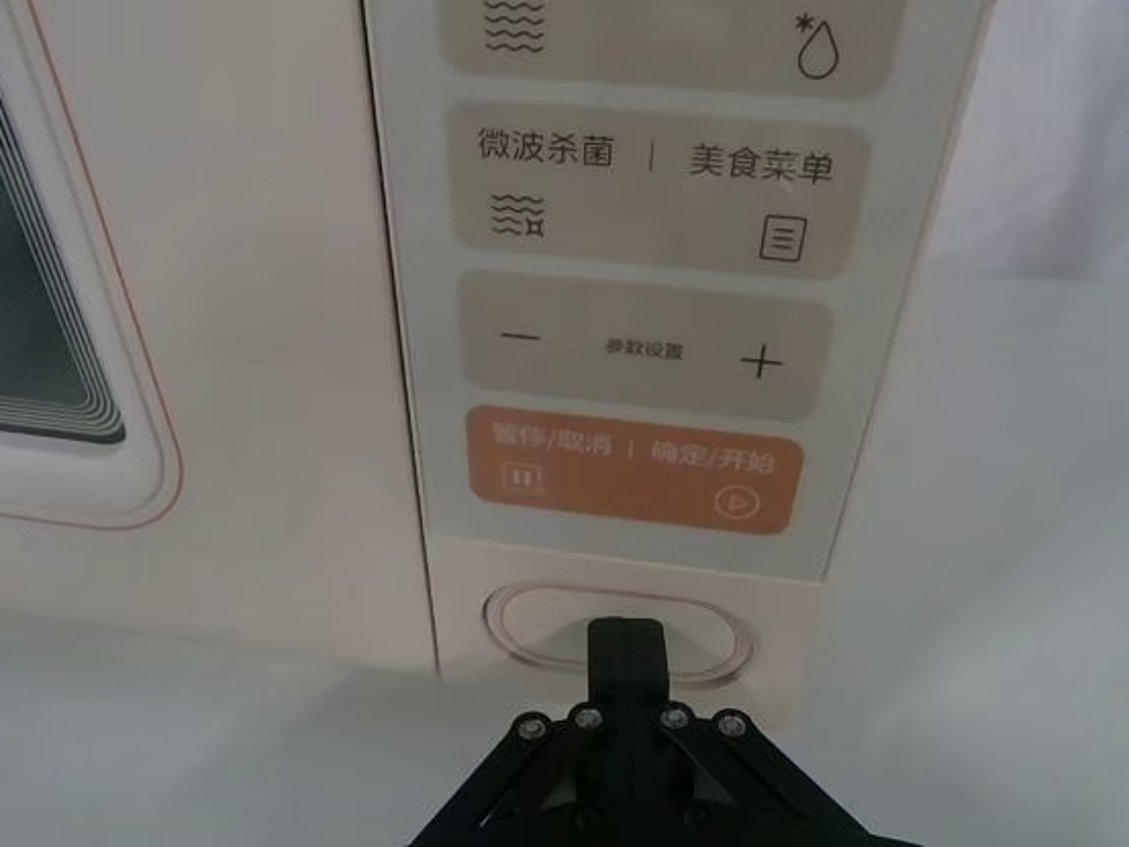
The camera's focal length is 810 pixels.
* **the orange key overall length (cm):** 5.9
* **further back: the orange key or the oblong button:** oblong button
